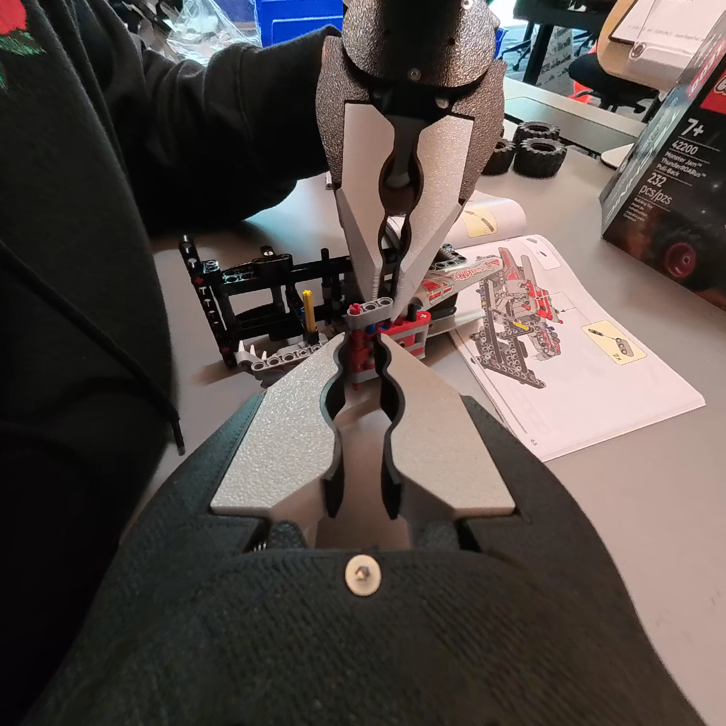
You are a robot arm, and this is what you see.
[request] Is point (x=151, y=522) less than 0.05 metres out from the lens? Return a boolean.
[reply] False
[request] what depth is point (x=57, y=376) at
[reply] About 0.132 metres.
